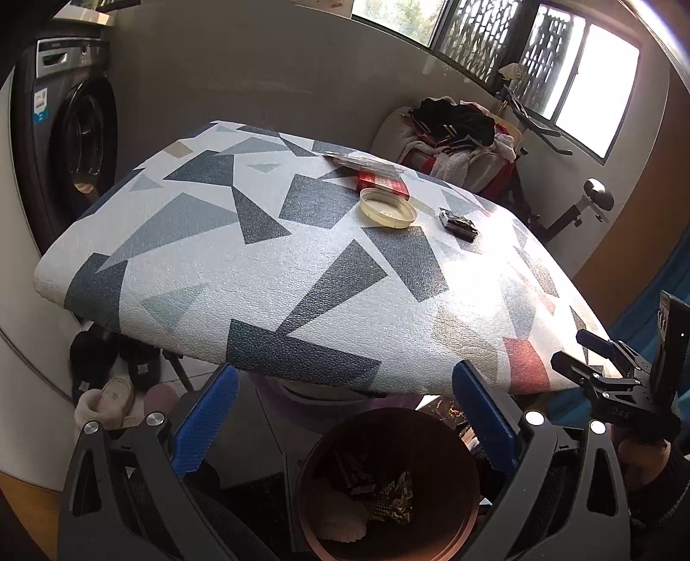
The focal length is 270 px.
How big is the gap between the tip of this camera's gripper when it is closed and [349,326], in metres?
0.086

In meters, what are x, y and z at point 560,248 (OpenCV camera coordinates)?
(1.233, -0.211, 1.121)

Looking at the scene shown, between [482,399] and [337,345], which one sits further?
[337,345]

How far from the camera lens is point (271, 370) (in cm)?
17.9

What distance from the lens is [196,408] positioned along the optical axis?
0.242 ft

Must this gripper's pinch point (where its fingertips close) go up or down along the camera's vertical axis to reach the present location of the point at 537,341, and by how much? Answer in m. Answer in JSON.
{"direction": "down", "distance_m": 0.038}

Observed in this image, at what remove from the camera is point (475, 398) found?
0.087 metres

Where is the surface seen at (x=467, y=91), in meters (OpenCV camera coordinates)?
(0.779, -1.215, 1.195)

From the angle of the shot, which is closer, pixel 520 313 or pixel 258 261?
pixel 258 261

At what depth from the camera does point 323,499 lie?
0.329m

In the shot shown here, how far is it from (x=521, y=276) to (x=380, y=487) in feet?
1.467

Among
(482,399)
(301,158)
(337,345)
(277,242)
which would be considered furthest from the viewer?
(301,158)

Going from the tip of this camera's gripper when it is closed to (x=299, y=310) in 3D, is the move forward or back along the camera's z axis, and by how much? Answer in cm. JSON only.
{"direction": "forward", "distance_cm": 8.2}

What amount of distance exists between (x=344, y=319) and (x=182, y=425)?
165mm

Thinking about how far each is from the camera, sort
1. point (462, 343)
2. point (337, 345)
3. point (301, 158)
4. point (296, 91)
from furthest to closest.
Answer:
point (296, 91)
point (301, 158)
point (462, 343)
point (337, 345)

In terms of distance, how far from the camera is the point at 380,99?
1095mm

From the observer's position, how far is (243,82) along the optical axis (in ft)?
2.621

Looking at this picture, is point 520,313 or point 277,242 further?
point 520,313

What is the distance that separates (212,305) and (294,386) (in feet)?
1.019

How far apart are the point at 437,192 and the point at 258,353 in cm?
52.5

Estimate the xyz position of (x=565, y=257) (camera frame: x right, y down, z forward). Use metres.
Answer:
(1.254, -0.158, 1.103)

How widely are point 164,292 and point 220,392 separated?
13.9 centimetres

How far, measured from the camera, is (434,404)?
0.712 metres

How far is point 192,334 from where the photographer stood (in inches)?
6.79

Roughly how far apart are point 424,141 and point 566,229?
0.954 m

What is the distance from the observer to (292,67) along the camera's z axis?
0.829 metres

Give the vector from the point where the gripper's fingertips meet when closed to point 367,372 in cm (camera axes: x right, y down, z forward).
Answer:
(1.9, 3.1, 6.4)
